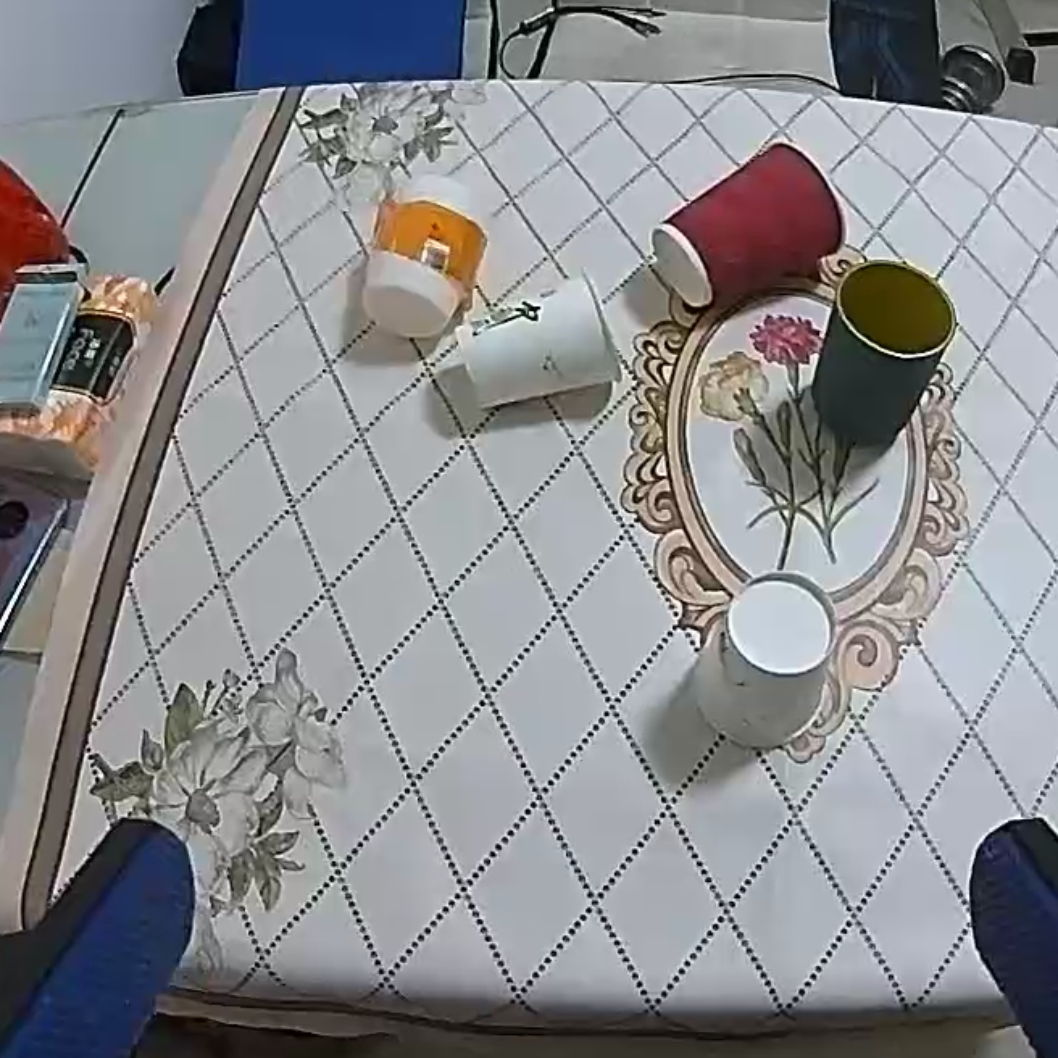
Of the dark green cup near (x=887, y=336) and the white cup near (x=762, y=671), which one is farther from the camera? The dark green cup.
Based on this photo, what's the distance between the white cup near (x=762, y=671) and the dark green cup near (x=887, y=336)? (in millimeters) Approx. 231 mm.
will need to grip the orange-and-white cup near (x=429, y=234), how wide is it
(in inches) Approx. 2.7 in.
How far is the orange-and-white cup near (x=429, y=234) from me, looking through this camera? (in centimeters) Approx. 59.9 cm.
